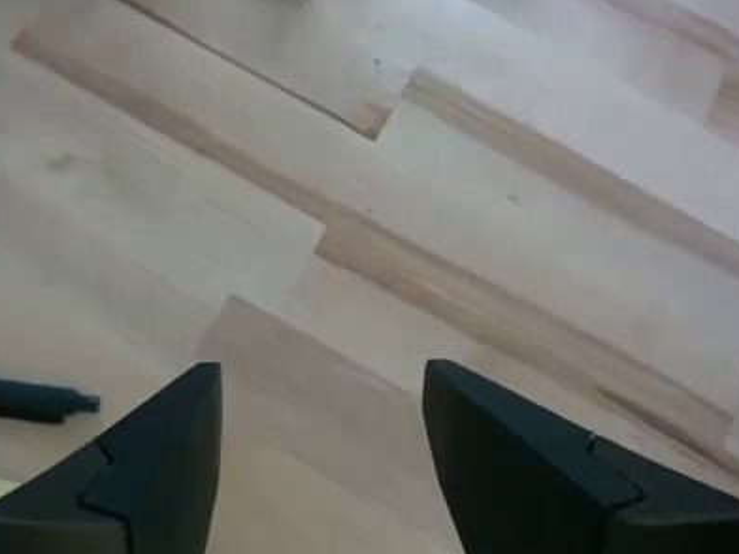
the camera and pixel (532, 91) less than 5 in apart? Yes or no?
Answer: No
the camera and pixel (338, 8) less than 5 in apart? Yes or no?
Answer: No
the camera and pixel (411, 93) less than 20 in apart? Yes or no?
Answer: Yes
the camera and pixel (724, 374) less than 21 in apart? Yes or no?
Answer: Yes
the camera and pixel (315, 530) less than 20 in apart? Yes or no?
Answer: Yes
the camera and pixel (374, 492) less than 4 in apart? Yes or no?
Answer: No
